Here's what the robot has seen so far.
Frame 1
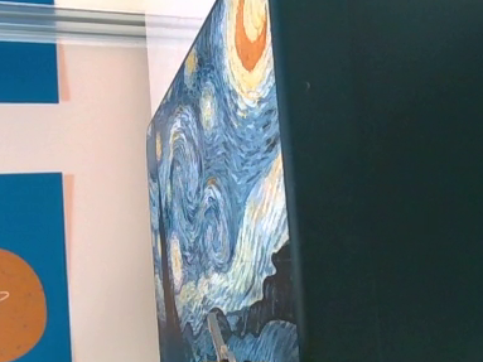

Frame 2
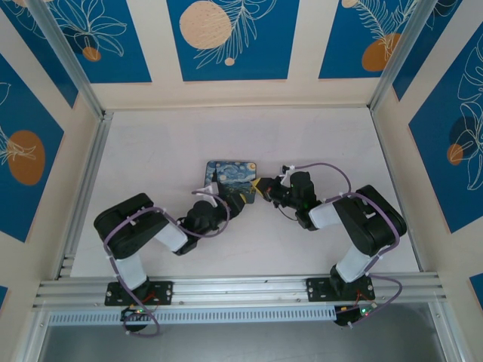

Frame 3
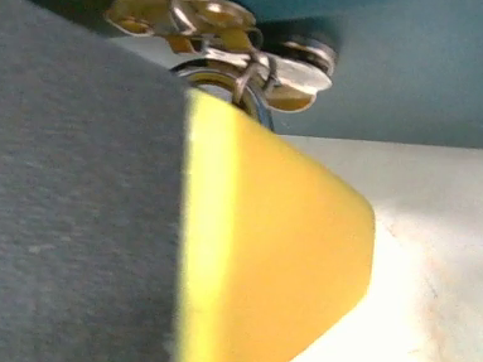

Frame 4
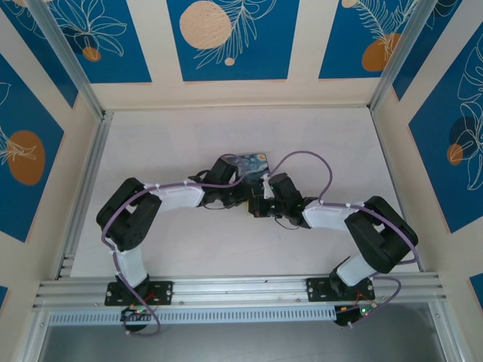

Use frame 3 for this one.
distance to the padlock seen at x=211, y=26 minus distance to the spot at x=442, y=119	-1.1 inches
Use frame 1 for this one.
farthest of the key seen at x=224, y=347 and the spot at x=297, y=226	The key seen at x=224, y=347
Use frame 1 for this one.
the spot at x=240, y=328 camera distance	4.7 inches
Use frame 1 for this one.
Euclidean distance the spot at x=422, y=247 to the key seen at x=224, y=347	2.4 inches
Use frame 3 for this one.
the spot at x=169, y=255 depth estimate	2.0 inches
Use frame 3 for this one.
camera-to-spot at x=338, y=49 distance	3.0 inches
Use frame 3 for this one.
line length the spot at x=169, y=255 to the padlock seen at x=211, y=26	1.4 inches
